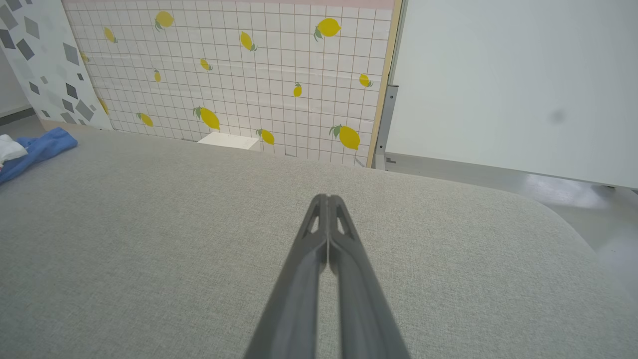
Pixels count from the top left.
- Need depth of pixel (529,237) from the camera.
- 32.2 centimeters.
- How far does the camera sit from pixel (175,280)?
- 24.1 centimeters.
- Distance of pixel (432,204) from the lens?
- 36.8 centimeters.
- Which is the more distant of pixel (246,150) and pixel (140,184)?
- Pixel (246,150).
- Give an estimate of the distance between pixel (192,199) and pixel (246,150).
- 17.3 centimeters.
- Find the real distance, not the image one, between pixel (529,237) and pixel (175,280).
- 43.2 centimeters.
- Say the depth of pixel (192,199).
- 34.0 centimeters.
- What's the range from the camera to pixel (113,171)?
- 39.0 centimeters.
